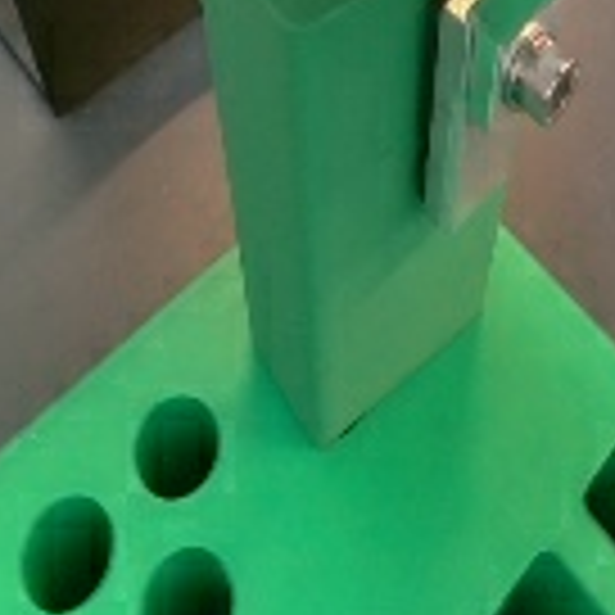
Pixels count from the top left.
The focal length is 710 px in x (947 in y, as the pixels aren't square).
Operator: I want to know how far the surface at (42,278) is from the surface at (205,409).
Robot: 10.9 centimetres
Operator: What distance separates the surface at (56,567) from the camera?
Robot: 19.0 centimetres
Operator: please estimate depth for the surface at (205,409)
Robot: 19.3 centimetres
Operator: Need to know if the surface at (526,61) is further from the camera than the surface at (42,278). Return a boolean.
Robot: False
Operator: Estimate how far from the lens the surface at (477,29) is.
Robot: 11.2 centimetres
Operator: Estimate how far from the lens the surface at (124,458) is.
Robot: 18.5 centimetres
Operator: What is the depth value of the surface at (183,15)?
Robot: 32.1 centimetres
